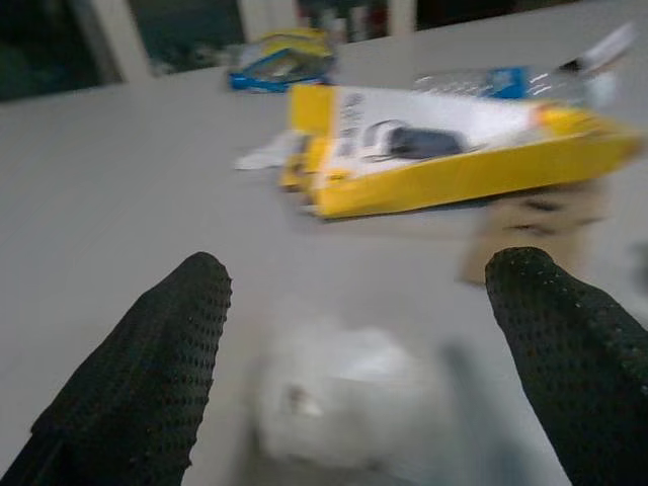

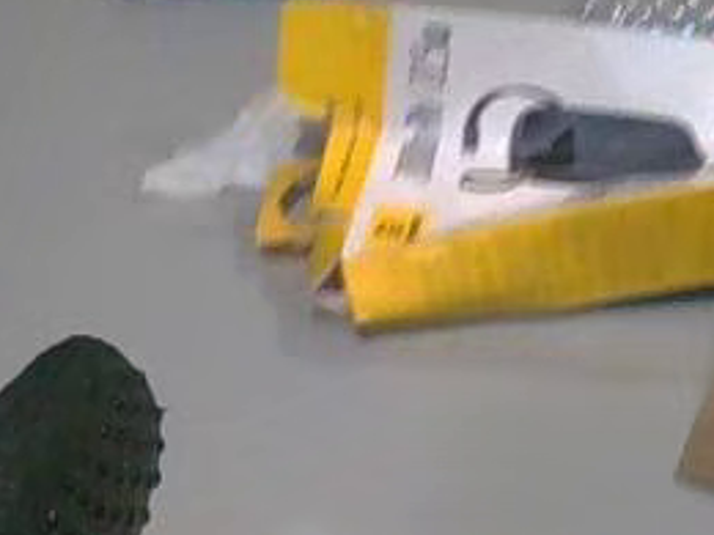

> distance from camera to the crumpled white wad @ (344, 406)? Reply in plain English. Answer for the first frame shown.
The crumpled white wad @ (344, 406) sits about 6.1 inches away.
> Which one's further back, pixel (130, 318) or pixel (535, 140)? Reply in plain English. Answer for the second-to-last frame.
Farther: pixel (535, 140)
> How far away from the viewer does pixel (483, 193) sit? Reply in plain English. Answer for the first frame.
Depth: 9.6 inches.
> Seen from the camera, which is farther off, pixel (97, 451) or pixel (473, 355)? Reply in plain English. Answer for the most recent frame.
Pixel (473, 355) lies farther out.
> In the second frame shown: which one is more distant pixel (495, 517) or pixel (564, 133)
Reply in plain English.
That's pixel (564, 133).
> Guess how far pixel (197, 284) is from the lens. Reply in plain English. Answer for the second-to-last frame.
That's 3.2 inches.
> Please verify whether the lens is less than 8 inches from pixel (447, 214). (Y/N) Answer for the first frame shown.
N
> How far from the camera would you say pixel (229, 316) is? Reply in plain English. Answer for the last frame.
12.2 inches.
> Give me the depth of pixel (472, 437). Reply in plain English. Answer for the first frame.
The camera is 5.5 inches from pixel (472, 437).
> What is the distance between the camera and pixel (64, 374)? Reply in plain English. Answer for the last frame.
3.5 inches.
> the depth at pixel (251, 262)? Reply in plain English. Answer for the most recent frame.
It's roughly 13.1 inches from the lens.
